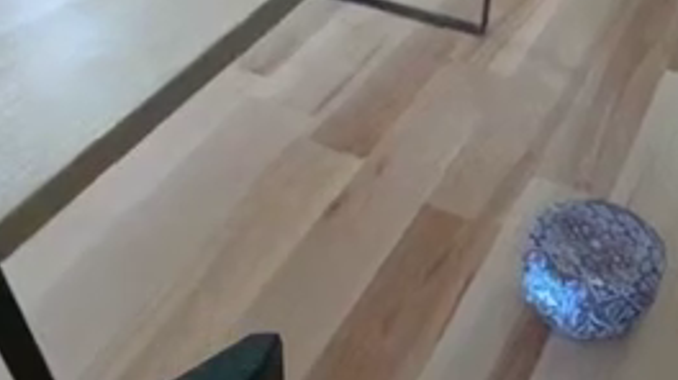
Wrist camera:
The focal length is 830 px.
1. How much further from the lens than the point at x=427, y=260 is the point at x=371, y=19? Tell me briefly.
Around 0.183 m, I think.
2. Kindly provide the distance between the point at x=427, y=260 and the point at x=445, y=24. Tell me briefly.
It comes to 0.235 m.
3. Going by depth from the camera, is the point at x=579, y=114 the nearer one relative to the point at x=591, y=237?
no
